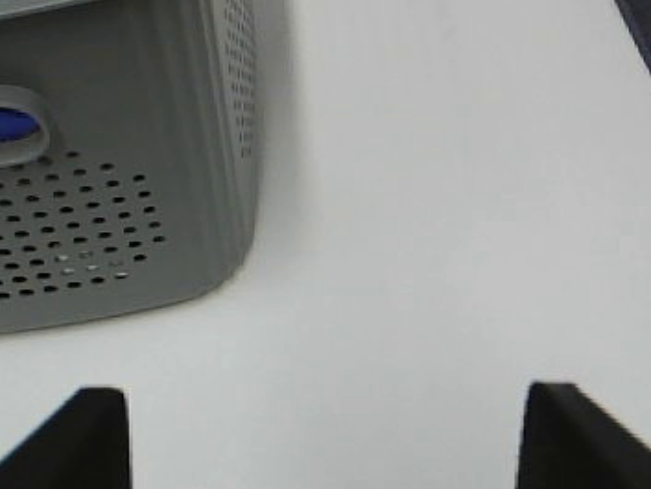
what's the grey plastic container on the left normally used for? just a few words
storing or carrying things
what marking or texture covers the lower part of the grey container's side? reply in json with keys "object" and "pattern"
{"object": "grey container", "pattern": "rows of small holes"}
If you stretched a string from the grey perforated plastic basket located at <11, 233> straight to point <43, 39>, how long would it be?
~10.4cm
Distance of point <194, 390> from camera < 23cm?
no
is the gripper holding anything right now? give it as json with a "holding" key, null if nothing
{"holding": null}
Distance from point <194, 390> to point <635, 143>?
~26.9cm
What's the camera depth reading for the grey perforated plastic basket located at <11, 233>?
~36.8cm
